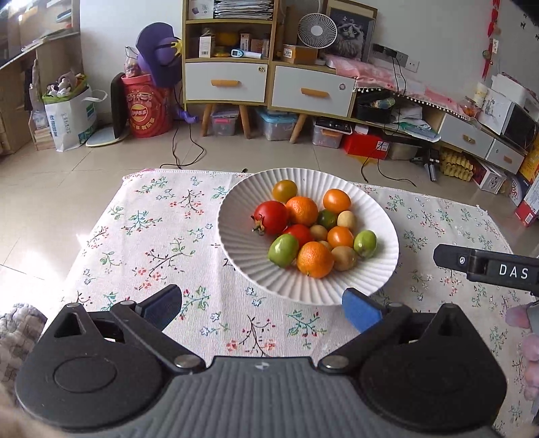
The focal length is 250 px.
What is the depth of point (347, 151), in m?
1.138
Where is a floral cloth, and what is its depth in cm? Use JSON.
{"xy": [154, 238], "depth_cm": 28.5}
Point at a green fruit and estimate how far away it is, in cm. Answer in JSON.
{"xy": [285, 247], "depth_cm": 23.3}
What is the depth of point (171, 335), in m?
0.207
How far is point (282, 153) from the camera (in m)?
1.088
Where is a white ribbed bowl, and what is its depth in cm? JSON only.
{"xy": [246, 248], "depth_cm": 24.8}
